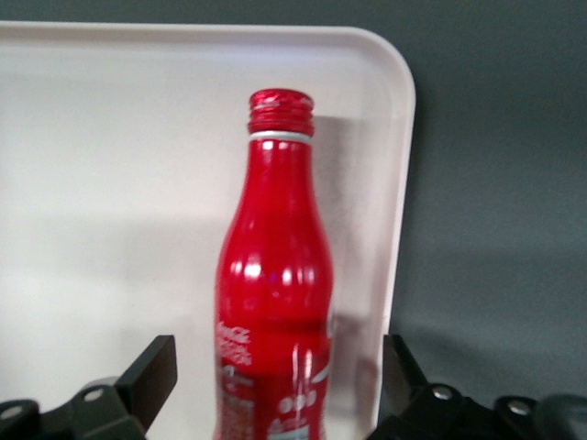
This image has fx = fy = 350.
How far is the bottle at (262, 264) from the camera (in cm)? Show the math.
True size ≈ 5.0 cm
Opposite edges: (218, 263), (331, 267)
Apparent size = √((331 - 218)² + (267 - 263)²) = 113 px
Depth = focal length × true size / apparent size = 350 × 5.0 / 113 = 15.5 cm
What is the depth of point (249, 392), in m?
0.15
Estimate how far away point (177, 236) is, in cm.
20.5
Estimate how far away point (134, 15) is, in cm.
20.7
